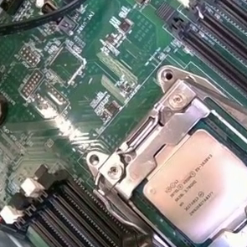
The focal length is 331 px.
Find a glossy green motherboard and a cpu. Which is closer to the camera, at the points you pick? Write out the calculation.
Glossy green motherboard: pixel (85, 61), depth ~ 17.0 cm
Cpu: pixel (202, 198), depth ~ 15.0 cm
Compare the depths: 15.0 < 17.0
Closer to the camera: cpu
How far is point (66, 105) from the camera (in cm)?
17.6
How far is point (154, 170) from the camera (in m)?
0.157
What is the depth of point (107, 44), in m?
0.166
